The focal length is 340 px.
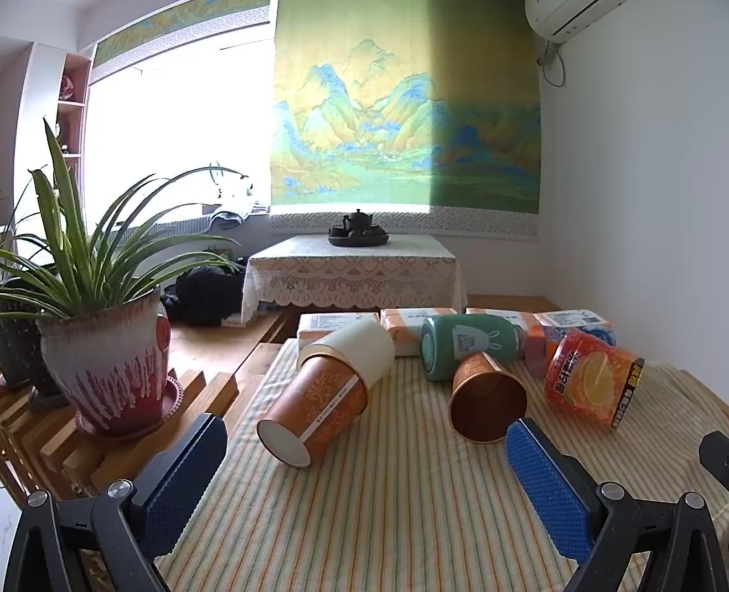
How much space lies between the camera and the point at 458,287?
111.3 cm

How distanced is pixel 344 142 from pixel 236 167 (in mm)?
1161

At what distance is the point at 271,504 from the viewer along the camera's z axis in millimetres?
213

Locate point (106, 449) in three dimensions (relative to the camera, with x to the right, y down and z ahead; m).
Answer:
(-0.283, 0.161, 0.262)

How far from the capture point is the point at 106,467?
9.42 inches

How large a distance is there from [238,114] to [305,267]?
1.876 m

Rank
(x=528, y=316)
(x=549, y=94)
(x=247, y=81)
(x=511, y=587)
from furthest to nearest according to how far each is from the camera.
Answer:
(x=247, y=81)
(x=549, y=94)
(x=528, y=316)
(x=511, y=587)

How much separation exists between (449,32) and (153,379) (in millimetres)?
2038

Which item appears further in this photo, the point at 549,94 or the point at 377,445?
the point at 549,94

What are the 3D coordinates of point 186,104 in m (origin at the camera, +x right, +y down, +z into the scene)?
(-1.465, -1.609, 2.220)

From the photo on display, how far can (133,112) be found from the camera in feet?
7.234

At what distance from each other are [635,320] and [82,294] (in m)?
1.519

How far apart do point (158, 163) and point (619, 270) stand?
3.246 m

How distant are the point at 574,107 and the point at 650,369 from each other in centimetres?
155.8

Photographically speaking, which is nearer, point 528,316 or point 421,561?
point 421,561

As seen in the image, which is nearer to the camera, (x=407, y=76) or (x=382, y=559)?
(x=382, y=559)

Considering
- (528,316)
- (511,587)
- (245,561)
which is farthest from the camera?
(528,316)

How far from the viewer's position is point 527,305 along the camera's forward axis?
5.531 ft

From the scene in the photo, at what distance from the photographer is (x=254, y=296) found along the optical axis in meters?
1.179

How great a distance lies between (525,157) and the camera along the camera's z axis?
161.9 cm

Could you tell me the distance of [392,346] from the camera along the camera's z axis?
0.391 metres

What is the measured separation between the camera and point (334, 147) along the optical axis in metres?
1.680

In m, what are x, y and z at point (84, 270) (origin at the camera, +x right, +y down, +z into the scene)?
(-0.277, -0.030, 0.253)
